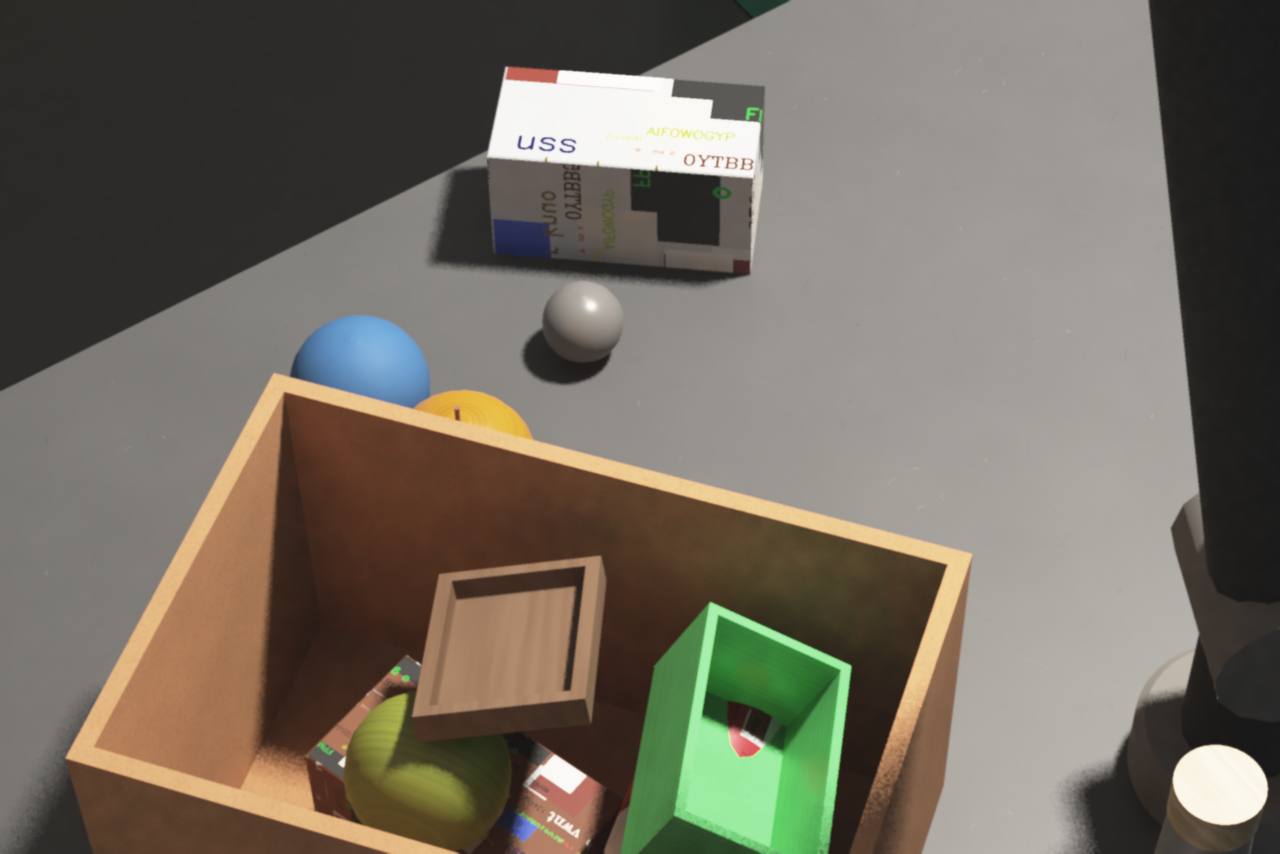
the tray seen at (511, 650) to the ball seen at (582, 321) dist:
1 ft
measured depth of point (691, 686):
4 ft
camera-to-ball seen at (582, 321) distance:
5 ft
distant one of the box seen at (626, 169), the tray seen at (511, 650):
The box
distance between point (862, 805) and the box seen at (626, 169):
1 ft
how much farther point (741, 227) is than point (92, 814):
1 ft
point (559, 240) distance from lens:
5 ft
